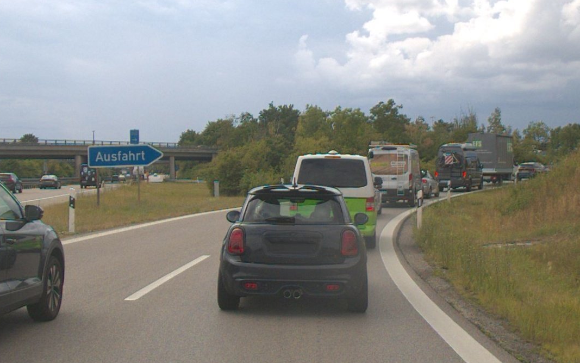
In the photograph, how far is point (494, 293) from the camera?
11.5 meters

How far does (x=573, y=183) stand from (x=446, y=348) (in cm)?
2000

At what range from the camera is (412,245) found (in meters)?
20.5

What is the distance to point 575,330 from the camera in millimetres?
8785

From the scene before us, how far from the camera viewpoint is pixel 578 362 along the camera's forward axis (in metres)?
7.54

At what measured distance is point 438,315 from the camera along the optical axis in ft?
32.4

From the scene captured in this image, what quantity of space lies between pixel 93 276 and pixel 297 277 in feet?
15.8

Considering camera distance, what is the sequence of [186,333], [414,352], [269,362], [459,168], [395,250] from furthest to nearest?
[459,168], [395,250], [186,333], [414,352], [269,362]

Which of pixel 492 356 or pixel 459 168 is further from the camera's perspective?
pixel 459 168

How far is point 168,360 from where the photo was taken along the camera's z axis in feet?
24.2

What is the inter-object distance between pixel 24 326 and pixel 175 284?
413 centimetres

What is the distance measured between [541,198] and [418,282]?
58.9 ft

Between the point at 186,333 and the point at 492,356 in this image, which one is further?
the point at 186,333

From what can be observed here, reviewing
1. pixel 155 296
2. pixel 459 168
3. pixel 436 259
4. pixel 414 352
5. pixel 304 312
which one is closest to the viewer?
pixel 414 352

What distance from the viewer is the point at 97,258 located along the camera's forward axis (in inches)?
629

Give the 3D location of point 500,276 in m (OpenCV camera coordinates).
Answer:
(2.93, 1.25, 12.24)

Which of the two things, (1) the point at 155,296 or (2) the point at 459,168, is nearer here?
(1) the point at 155,296

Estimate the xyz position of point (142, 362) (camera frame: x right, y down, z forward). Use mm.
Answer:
(-1211, 1410, 7184)

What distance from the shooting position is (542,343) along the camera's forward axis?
859cm

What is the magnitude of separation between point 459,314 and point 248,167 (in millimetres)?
63800

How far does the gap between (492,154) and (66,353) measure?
58.3m

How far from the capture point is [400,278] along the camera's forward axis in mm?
13423

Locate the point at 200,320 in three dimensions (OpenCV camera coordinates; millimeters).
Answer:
(-977, 1439, 9523)
